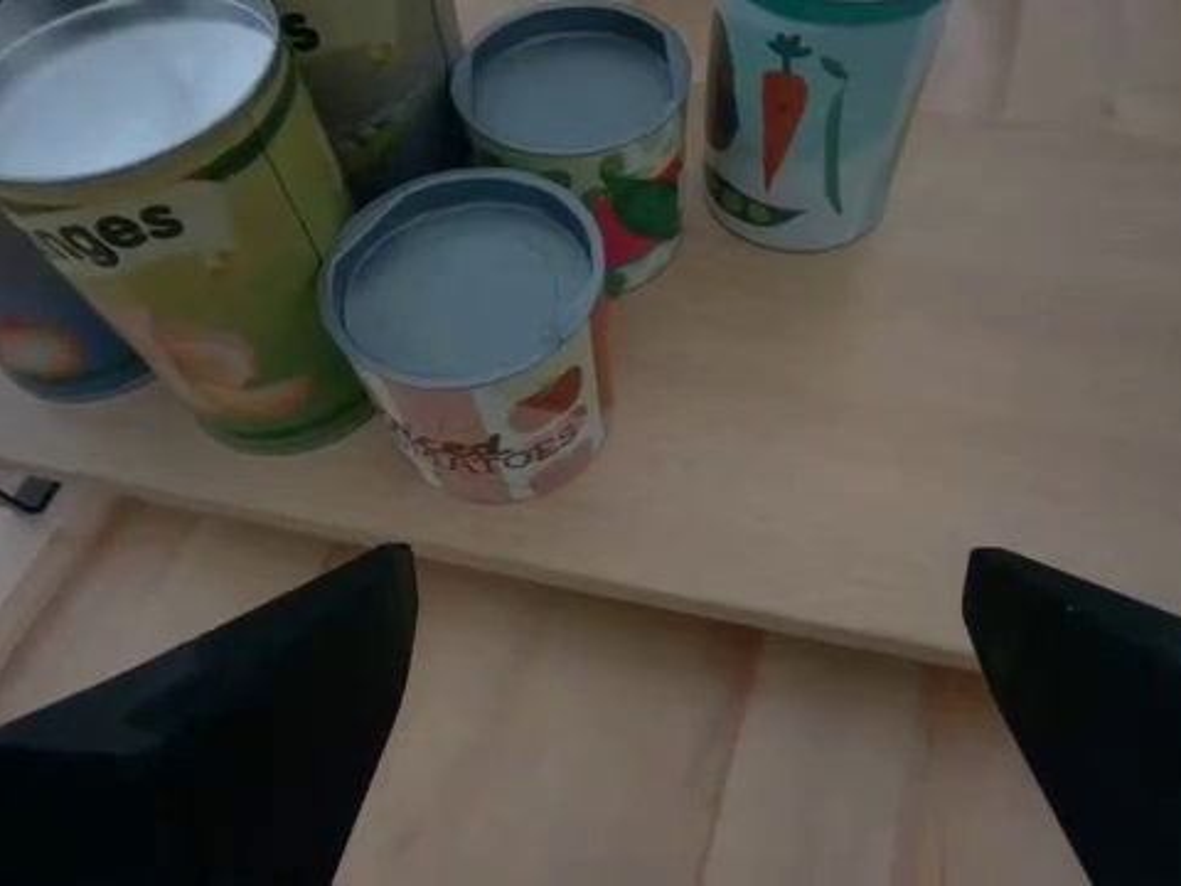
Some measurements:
one of the cans width across: 6cm
the cans actual length: 8cm
